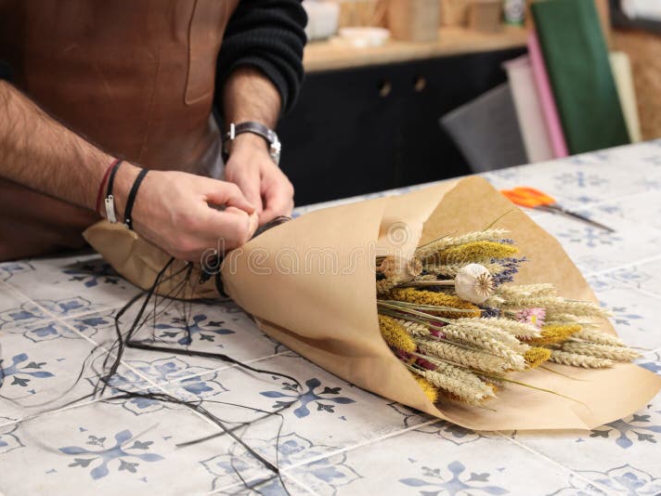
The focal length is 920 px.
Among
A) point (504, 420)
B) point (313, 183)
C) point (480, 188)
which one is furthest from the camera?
point (313, 183)

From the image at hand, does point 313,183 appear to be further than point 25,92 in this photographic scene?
Yes

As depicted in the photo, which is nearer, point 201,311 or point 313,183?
point 201,311

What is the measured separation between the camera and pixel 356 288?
3.48 feet

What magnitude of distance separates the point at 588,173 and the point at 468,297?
41.7 inches

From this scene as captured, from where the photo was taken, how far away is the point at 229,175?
1479 mm

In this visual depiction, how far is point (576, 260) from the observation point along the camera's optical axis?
1.52 metres

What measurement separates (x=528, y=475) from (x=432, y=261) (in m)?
0.31

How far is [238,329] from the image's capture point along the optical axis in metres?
1.26

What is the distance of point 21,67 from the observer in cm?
150

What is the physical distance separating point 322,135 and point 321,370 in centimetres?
213

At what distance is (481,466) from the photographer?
93 centimetres

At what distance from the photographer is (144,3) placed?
1496mm

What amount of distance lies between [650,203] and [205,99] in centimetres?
89

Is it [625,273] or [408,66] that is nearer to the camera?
[625,273]

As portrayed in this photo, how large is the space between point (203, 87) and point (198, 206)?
1.63 ft

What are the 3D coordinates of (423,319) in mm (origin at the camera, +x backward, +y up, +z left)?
(-1088, -84, -111)

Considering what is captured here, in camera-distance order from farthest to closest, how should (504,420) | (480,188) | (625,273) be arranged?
(625,273) → (480,188) → (504,420)

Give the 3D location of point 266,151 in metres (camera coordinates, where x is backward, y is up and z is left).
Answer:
(-1.59, 0.17, 0.11)

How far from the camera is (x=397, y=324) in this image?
1082 millimetres

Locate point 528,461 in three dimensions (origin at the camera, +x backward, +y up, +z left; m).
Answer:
(-0.94, -0.22, -0.20)

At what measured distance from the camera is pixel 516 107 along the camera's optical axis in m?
3.49

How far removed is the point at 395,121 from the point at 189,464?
102 inches
